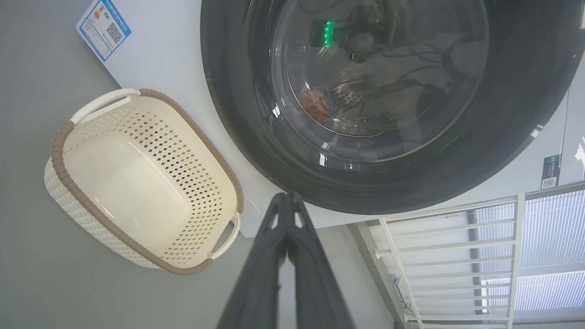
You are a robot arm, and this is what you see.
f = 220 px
farther from viewpoint the spot at (134, 135) vs the spot at (190, 46):
The spot at (134, 135)
camera depth of the spot at (358, 114):
37.1 centimeters
estimated 3D distance, the spot at (134, 135) to the spot at (530, 178):
71.6 centimeters
depth of the spot at (261, 108):
36.5 centimeters
